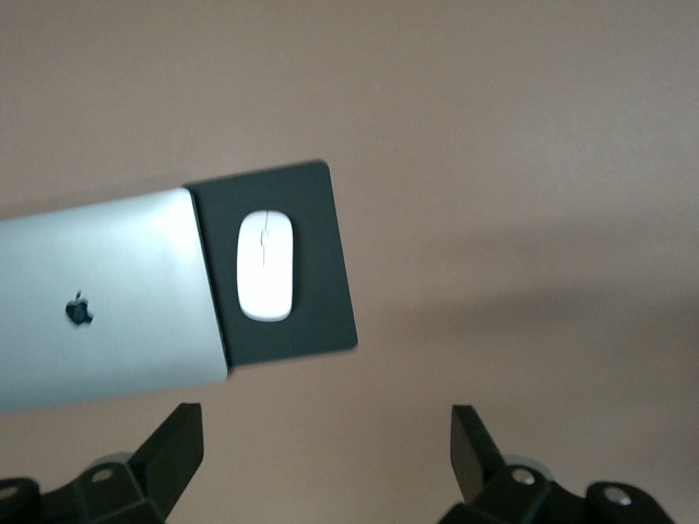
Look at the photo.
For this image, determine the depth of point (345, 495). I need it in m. 0.49
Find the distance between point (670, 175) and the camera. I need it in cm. 43
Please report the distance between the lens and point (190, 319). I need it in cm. 46
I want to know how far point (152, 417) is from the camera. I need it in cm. 48
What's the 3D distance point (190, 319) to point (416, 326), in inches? 10
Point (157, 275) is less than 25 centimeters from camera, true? no
